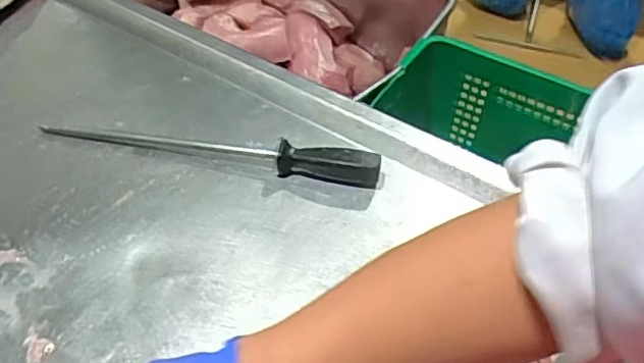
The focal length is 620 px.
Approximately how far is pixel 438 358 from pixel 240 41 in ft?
3.832

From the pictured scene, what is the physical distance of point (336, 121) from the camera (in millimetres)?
767

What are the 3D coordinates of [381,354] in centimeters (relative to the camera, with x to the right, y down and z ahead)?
(3.2, 9.4, 33.5)

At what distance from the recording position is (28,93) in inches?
31.26

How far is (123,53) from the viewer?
861 millimetres

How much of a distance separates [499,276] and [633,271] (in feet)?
0.221

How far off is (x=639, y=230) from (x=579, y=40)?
249.4cm

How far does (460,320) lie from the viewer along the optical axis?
327mm

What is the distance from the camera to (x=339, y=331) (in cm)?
34.3

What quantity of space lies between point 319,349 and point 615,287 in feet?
0.514

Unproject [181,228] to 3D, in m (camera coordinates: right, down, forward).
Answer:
(-0.152, 0.051, 0.671)

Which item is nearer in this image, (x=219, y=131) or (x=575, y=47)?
(x=219, y=131)

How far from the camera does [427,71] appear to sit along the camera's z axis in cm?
104.0

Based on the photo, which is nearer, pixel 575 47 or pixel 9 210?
pixel 9 210

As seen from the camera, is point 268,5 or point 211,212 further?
point 268,5

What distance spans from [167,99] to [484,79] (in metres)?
0.557

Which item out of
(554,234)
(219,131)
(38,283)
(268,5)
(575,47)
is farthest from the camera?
(575,47)

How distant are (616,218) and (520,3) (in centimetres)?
247.1

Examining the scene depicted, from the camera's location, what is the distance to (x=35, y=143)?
2.442ft

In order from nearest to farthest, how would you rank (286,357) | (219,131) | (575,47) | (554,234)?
(554,234)
(286,357)
(219,131)
(575,47)

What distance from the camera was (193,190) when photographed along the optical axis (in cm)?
70.8

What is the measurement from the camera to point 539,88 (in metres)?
1.041

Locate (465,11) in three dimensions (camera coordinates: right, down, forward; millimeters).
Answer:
(595, -705, 2571)
